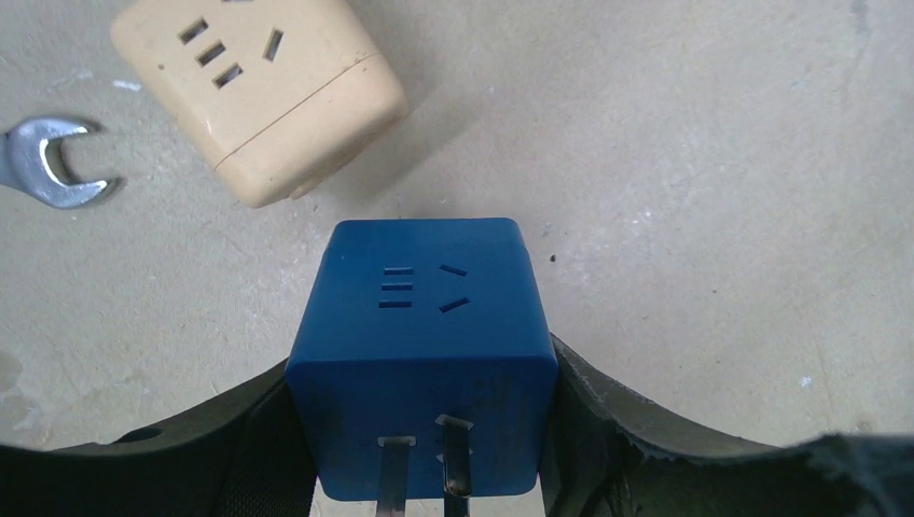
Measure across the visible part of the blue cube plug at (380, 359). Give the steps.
True span ≈ 5.7 cm
Edges: (287, 362), (552, 355)
Span in pixels = √((552 - 287)² + (362 - 355)²) = 265 px
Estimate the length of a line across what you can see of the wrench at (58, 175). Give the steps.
True span ≈ 3.2 cm
Edges: (58, 117), (58, 208)
Span in pixels = 208 - 117 = 91 px
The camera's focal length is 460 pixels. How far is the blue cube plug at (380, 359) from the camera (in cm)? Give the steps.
Depth = focal length × true span / span in pixels = 460 × 5.7 / 265 = 9.9 cm
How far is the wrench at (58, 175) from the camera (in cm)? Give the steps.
Depth = focal length × true span / span in pixels = 460 × 3.2 / 91 = 16.2 cm
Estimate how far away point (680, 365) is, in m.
0.216
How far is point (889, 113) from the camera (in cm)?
19.6
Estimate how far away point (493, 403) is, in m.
0.107
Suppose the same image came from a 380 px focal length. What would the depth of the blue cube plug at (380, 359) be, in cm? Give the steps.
Depth = focal length × true span / span in pixels = 380 × 5.7 / 265 = 8.2 cm
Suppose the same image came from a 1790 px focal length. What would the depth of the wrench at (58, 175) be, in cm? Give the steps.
Depth = focal length × true span / span in pixels = 1790 × 3.2 / 91 = 62.9 cm
